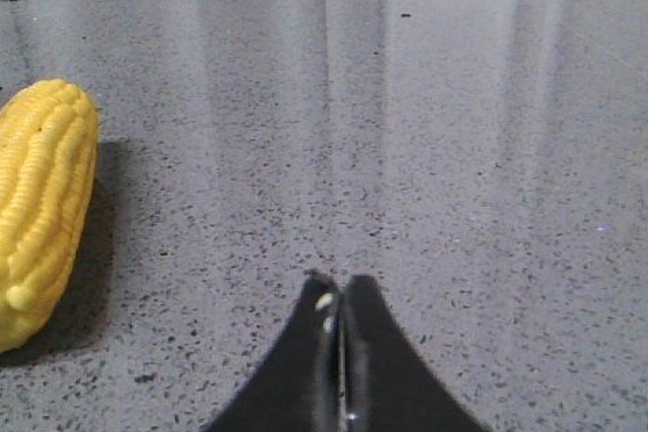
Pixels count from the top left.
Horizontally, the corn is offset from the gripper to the left.
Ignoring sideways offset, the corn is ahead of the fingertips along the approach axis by nine centimetres.
